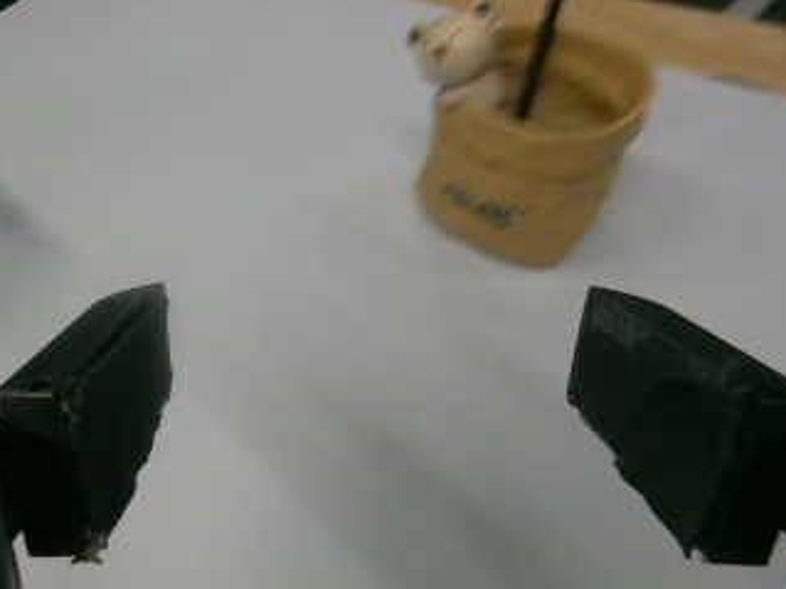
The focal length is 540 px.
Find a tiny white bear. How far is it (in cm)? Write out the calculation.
Pixel: (454, 40)
Endpoints: (418, 57), (494, 52)
Size in the image = √((494 − 418)² + (57 − 52)²) = 76 px
Physical size ≈ 2.6 cm
Distance from the camera = focal length × physical size / size in the image = 540 × 2.6 / 76 = 18.5 cm
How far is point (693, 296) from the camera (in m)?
0.222
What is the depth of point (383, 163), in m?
0.296
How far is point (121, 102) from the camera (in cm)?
37.2
